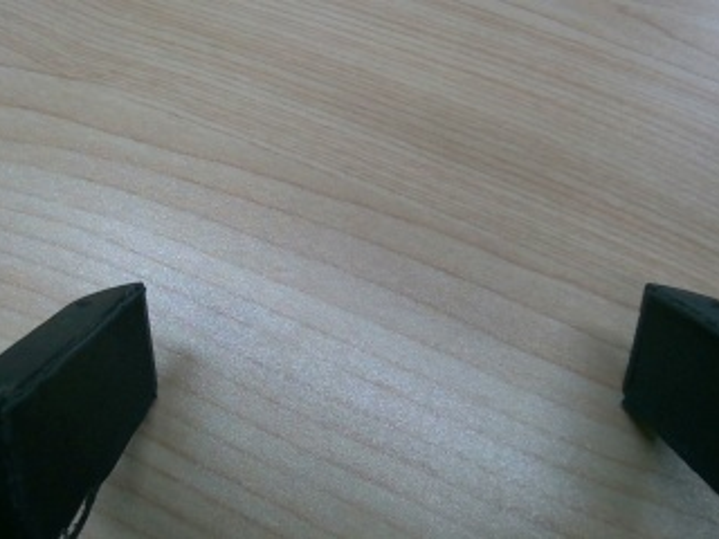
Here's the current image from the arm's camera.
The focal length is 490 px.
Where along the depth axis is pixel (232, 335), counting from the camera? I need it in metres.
0.101 metres
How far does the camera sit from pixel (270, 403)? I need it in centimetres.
9.6 centimetres
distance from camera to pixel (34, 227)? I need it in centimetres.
11.2 centimetres
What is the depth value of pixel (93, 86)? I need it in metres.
0.132 metres
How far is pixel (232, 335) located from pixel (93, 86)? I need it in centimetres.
8.5 centimetres
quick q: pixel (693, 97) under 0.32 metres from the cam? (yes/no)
yes
